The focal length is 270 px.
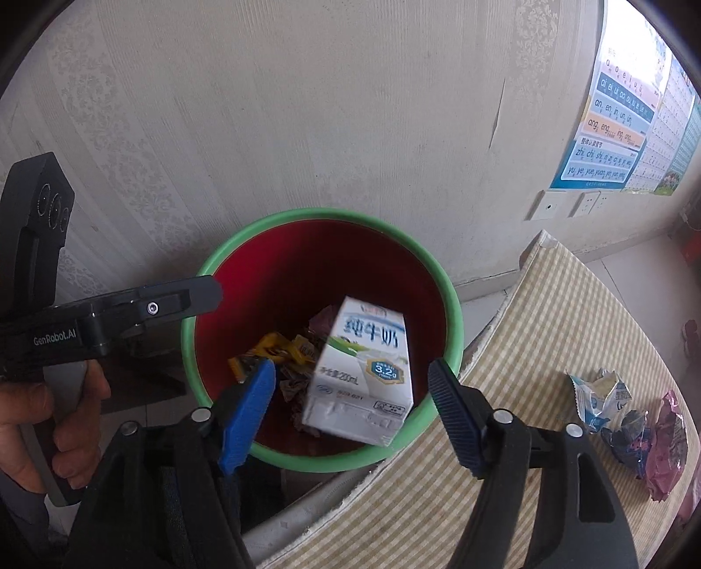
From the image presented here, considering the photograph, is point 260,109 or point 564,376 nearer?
point 564,376

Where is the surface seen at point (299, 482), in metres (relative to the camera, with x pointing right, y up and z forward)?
(-0.127, -0.462, 0.536)

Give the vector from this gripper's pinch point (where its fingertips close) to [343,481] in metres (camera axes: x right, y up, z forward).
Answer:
(-0.007, -0.108, 0.043)

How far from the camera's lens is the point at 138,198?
0.257m

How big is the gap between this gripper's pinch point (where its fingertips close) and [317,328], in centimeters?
26.0

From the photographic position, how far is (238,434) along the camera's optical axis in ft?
0.239

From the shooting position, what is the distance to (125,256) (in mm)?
326

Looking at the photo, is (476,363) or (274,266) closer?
(476,363)

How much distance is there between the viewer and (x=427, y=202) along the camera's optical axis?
0.398 meters

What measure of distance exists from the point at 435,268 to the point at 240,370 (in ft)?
0.770

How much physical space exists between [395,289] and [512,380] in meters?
0.160

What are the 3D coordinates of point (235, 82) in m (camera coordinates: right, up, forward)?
(-0.115, 0.212, 0.187)

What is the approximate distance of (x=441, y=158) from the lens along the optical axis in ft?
1.072

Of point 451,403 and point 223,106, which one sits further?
point 223,106

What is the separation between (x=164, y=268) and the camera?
379mm

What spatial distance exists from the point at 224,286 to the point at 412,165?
284mm

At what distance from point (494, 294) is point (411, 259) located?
627 millimetres

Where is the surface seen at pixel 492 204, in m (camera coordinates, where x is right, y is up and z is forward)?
(0.259, 0.166, 0.426)

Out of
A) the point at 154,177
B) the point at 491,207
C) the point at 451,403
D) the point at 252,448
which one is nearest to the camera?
the point at 451,403

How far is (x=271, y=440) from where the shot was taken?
0.198 meters

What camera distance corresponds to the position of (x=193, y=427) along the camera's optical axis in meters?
0.065

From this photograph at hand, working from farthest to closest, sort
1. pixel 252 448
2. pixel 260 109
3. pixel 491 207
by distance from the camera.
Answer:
pixel 491 207 → pixel 260 109 → pixel 252 448

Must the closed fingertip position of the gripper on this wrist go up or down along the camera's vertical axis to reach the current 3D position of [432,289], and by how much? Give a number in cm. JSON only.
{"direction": "up", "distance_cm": 4.1}

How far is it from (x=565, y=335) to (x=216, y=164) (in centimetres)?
43.1

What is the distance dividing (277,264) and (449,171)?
0.278 metres

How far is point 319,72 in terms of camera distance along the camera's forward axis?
0.658ft

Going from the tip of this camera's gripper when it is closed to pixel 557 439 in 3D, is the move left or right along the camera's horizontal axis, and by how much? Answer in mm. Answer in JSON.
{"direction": "right", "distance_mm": 67}
